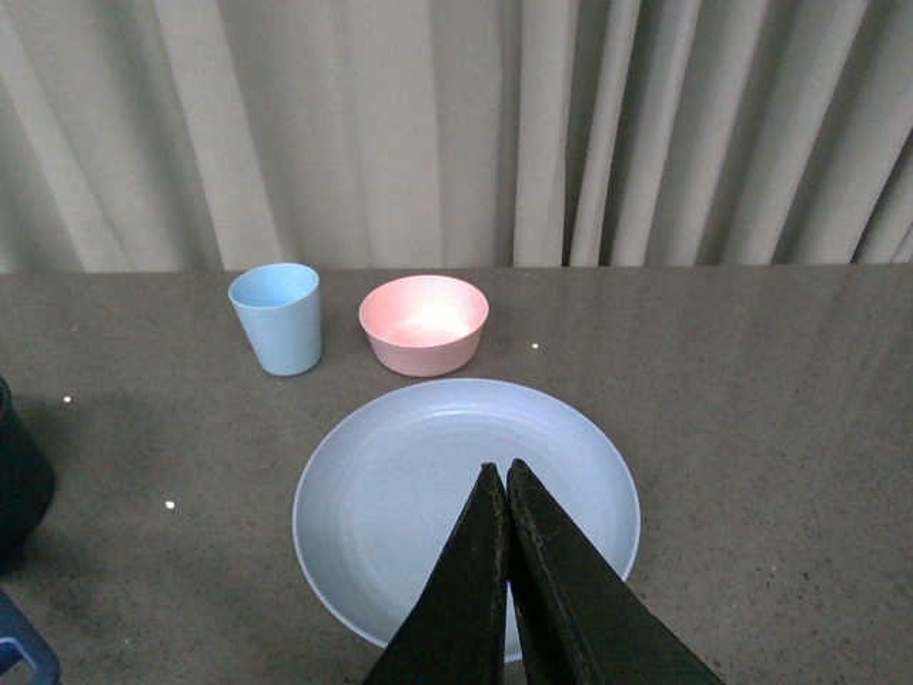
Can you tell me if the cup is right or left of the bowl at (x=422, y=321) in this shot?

Left.

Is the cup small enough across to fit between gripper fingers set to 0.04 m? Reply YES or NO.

NO.

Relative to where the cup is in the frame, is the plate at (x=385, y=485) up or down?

Down.

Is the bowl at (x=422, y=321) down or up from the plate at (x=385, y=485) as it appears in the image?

Up.

